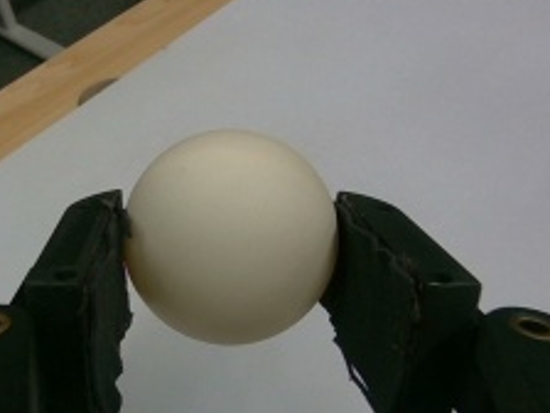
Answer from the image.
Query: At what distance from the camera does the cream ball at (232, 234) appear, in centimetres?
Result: Around 8 centimetres.
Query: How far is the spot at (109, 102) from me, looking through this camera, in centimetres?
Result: Around 35 centimetres.
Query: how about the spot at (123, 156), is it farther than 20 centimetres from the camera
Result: Yes.
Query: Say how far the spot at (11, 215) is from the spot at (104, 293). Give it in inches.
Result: Around 9 inches.
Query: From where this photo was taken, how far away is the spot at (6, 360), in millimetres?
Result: Around 59 millimetres.
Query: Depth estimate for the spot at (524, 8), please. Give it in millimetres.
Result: Around 417 millimetres.
